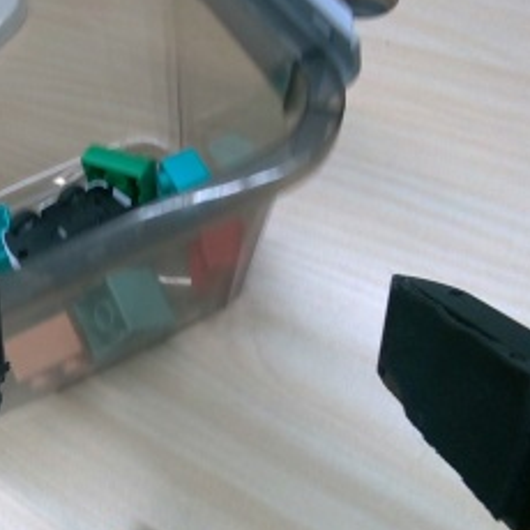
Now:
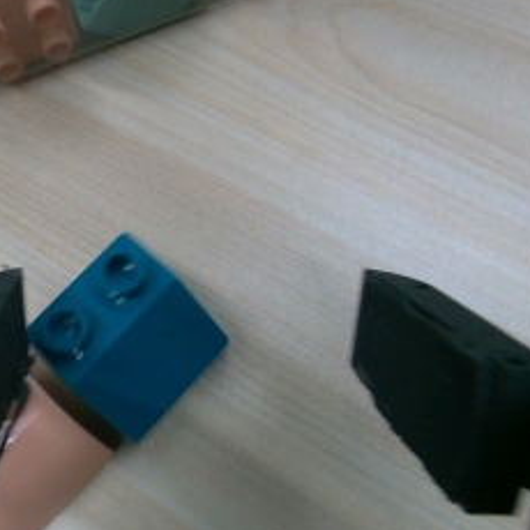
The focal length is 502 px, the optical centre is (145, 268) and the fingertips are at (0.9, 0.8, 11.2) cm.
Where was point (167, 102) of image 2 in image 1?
[151, 400]
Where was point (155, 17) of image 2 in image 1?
[144, 343]
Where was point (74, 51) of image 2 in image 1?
[94, 368]
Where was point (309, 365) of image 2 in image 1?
out of view
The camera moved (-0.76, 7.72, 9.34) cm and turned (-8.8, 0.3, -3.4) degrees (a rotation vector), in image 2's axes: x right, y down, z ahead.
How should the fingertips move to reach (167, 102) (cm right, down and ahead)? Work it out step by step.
Same point in image 1: (151, 400)
Lens distortion: small
Corrected for the turn = (151, 400) rotated by (8.8, -0.3, 3.4) degrees = (143, 320)
Shift in y = 320 - 102 = 218 px
Pixels from centre = 320 - 268 = 52 px
Depth = (focal length * move down - pixels from centre * move ahead) / shift = (502 * 7.72 - 52 * 9.34) / 218 = (3875.44 - 485.68) / 218 = 3389.76 / 218 = 15.5 cm
Right of the camera = (x - centre x) * depth / focal length = (167 - 145) * 15.5 / 502 = 0.7 cm
Down from the camera = (y - centre y) * depth / focal length = (102 - 268) * 15.5 / 502 = -5.1 cm
Offset = (right, down, depth) - fingertips = (0.7, -5.1, 15.5) - (0.9, 0.8, 11.2) = (-0.2, -5.9, 4.3) cm
Would the fingertips close on that exact spot? no
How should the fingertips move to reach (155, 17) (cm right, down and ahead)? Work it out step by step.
Same point in image 1: (144, 343)
Lens distortion: small
Corrected for the turn = (144, 343) rotated by (8.8, -0.3, 3.4) degrees = (139, 265)
Shift in y = 265 - 17 = 248 px
Pixels from centre = 265 - 268 = -3 px
Depth = (focal length * move down - pixels from centre * move ahead) / shift = (502 * 7.72 - (-3) * 9.34) / 248 = (3875.44 - (-28.02)) / 248 = 3903.46 / 248 = 15.7 cm
Right of the camera = (x - centre x) * depth / focal length = (155 - 145) * 15.7 / 502 = 0.3 cm
Down from the camera = (y - centre y) * depth / focal length = (17 - 268) * 15.7 / 502 = -7.8 cm
Offset = (right, down, depth) - fingertips = (0.3, -7.8, 15.7) - (0.9, 0.8, 11.2) = (-0.6, -8.6, 4.5) cm
Would the fingertips close on that exact spot? no
